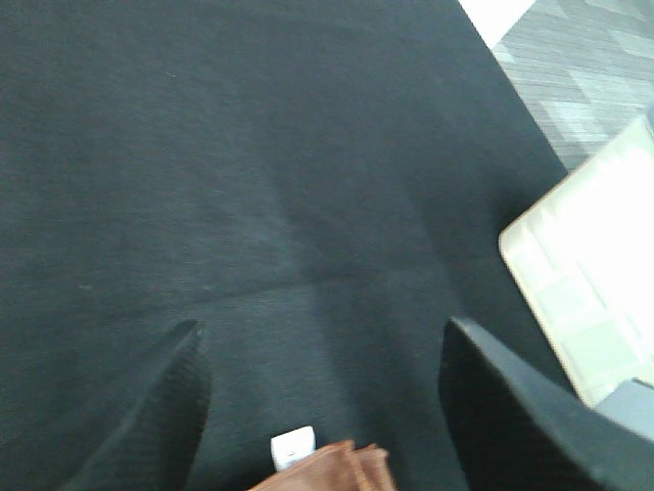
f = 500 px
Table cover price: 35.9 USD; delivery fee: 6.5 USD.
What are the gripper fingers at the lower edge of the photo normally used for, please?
They are normally used for grasping and holding objects.
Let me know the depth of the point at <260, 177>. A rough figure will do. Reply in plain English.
I'd estimate 43 cm.
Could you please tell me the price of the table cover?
The table cover costs 35.9 USD.
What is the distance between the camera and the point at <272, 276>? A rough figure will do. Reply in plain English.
Its depth is about 39 cm.
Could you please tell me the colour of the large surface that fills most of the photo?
The large surface is black.
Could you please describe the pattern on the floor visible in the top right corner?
Grey patches with fine lines
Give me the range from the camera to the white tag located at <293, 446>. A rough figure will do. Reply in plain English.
Looks like 33 cm.
